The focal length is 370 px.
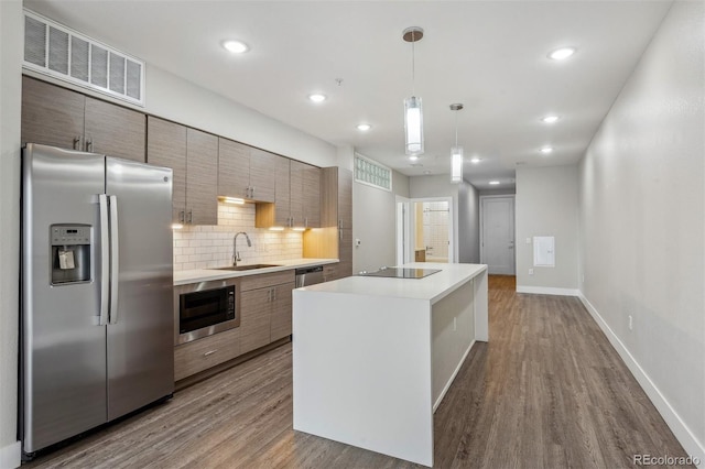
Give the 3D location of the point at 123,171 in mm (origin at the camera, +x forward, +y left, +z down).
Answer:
(2434, 1486, -412)

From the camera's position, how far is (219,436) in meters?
2.28

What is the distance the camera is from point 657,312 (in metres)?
2.57

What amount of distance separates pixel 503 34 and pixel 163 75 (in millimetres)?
2663

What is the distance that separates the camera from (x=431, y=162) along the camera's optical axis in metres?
6.87

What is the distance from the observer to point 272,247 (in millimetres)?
4742

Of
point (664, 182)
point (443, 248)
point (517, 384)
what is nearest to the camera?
point (664, 182)

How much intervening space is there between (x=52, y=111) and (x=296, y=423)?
2493 millimetres

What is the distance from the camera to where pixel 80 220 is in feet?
7.24

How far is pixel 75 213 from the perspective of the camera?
2186 millimetres

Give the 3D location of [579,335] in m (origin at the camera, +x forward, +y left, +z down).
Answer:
(4.48, -2.72, 1.21)

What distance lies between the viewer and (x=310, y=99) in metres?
3.75

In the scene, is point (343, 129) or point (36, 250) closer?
point (36, 250)

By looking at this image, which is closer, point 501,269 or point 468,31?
point 468,31

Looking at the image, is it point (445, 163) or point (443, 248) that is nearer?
point (445, 163)

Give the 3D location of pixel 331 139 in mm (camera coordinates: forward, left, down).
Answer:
(5289, 303, -1346)

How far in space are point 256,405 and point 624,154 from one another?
12.6ft

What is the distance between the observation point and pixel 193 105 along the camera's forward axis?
3.38 metres

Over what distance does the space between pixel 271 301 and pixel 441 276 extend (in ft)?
6.04

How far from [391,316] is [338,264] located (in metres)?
3.08

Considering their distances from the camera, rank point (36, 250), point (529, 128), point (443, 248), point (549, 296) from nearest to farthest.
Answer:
point (36, 250) < point (529, 128) < point (549, 296) < point (443, 248)

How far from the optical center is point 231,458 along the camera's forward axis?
2049mm

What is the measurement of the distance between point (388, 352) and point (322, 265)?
2759mm
